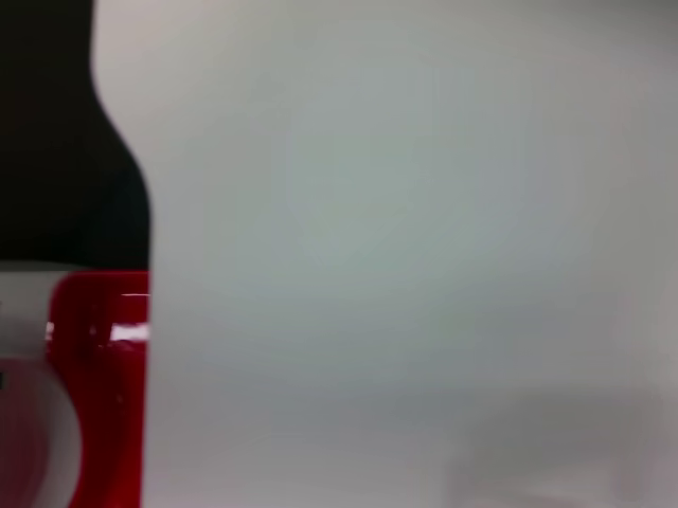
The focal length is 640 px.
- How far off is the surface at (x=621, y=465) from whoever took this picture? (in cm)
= 20.9
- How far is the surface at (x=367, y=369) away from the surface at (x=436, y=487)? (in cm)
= 4.4
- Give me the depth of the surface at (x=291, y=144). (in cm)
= 23.4
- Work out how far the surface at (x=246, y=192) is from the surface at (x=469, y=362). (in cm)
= 9.9
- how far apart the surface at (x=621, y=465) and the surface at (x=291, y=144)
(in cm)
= 15.5
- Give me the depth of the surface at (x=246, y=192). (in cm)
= 23.1
